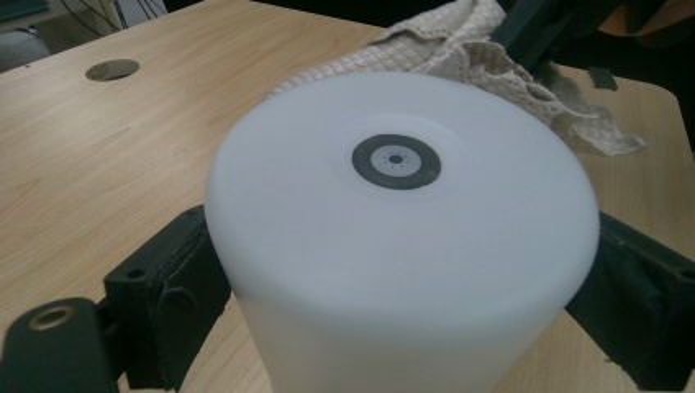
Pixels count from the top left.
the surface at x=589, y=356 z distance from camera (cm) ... 16.7
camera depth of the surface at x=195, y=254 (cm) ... 7.1
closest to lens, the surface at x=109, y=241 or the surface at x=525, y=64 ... surface at x=525, y=64
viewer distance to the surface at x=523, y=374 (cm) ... 16.0
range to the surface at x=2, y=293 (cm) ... 18.3
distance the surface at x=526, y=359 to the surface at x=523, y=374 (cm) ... 0.7
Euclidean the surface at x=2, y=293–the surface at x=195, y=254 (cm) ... 19.0
